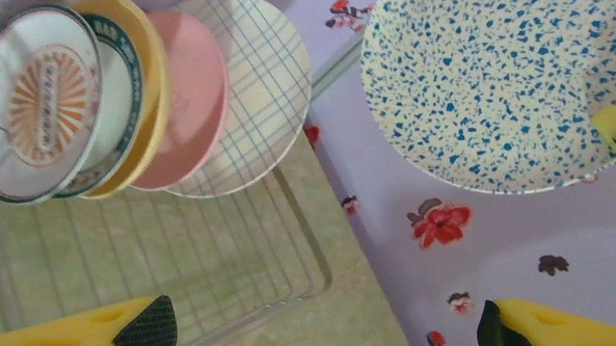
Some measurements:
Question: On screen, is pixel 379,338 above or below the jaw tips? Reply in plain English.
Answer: In the shot, pixel 379,338 is below the jaw tips.

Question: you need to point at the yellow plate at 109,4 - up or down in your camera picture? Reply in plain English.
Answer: For pointing at the yellow plate at 109,4, the required shift in the wrist image is up.

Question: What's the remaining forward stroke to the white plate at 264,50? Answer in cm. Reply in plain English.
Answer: To be level with the white plate at 264,50, the gripper must still advance 42 cm.

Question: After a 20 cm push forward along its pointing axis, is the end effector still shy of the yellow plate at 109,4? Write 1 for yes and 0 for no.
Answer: 1

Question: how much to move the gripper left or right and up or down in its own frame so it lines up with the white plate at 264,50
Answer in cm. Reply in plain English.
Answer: The alignment correction needed for the white plate at 264,50 in the tool frame is 8 cm to the left and 4 cm down.

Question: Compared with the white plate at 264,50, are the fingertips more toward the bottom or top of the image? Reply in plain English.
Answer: The fingertips are nearer the bottom of the image than the white plate at 264,50.

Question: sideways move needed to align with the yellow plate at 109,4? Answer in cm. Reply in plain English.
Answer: Centering the tool tip on the yellow plate at 109,4 calls for a sideways translation of 21 cm to the left.

